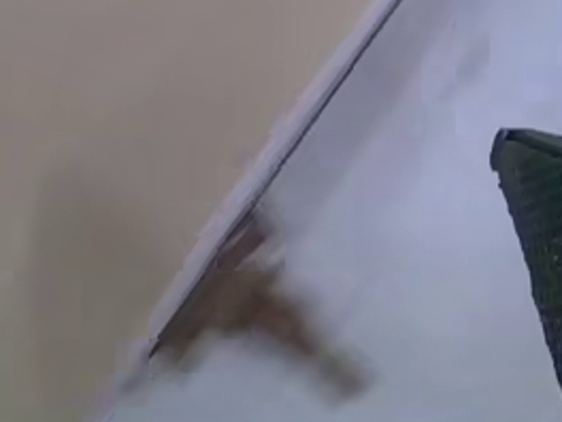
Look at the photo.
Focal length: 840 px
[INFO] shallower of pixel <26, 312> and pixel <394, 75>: Pixel <26, 312>
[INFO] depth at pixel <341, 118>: 14 centimeters
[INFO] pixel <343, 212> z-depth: 14 centimeters
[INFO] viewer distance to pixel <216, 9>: 14 centimeters
